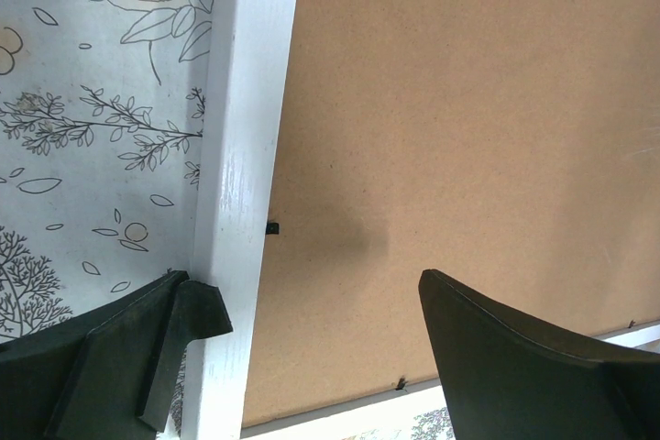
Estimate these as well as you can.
Do you need to move left to be aligned with the brown backing board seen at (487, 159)? Return a boolean.
false

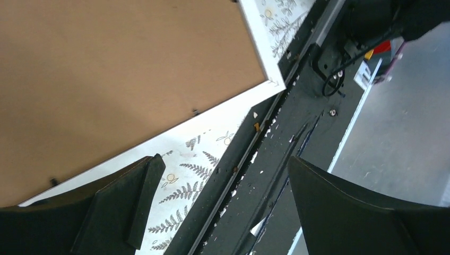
Do you need to move left to be aligned with the brown backing board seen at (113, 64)? Return a boolean.
true

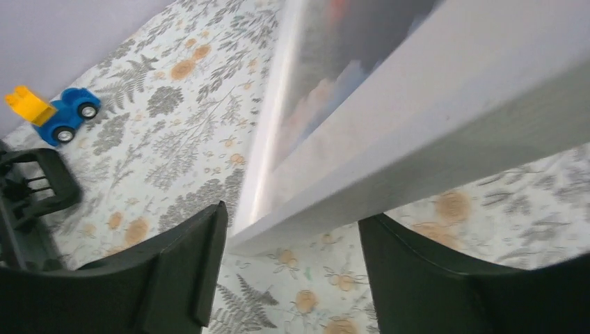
Do you need to move left to be aligned with the leaf-patterned cloth seen at (156, 156)? Return a boolean.
true

